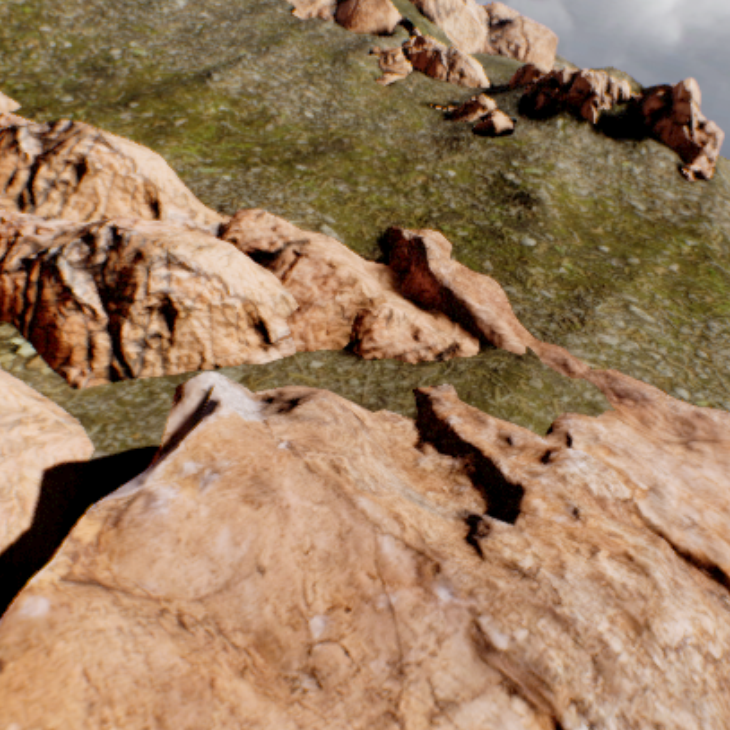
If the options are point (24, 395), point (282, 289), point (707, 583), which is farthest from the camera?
point (282, 289)

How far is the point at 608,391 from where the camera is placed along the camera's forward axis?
31.3 meters

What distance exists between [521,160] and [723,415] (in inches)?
1478

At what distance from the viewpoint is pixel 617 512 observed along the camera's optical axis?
70.1 feet

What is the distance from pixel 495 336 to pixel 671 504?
15.0 meters

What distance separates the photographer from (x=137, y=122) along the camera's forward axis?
198 ft

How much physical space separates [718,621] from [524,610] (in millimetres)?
6454

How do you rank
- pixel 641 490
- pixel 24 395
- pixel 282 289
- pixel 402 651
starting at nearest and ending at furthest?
pixel 402 651
pixel 641 490
pixel 24 395
pixel 282 289

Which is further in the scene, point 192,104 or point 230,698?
point 192,104

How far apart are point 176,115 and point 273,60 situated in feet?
66.2

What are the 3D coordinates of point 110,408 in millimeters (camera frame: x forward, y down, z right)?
(30501, 2080, -12372)

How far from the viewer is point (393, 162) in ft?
192

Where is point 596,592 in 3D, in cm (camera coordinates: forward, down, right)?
(1580, 648, 664)

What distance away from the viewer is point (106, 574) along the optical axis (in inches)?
644

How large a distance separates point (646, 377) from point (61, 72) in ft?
228

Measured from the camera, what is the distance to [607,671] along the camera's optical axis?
553 inches

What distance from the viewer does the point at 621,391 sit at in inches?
1227

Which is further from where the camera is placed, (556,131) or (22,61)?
(22,61)

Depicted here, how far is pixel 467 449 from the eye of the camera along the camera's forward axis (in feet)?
79.9

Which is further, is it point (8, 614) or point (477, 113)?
point (477, 113)

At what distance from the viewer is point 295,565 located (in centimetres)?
1719

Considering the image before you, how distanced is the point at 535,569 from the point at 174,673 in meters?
9.64

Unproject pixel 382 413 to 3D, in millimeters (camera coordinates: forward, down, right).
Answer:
(29891, 2471, 1088)
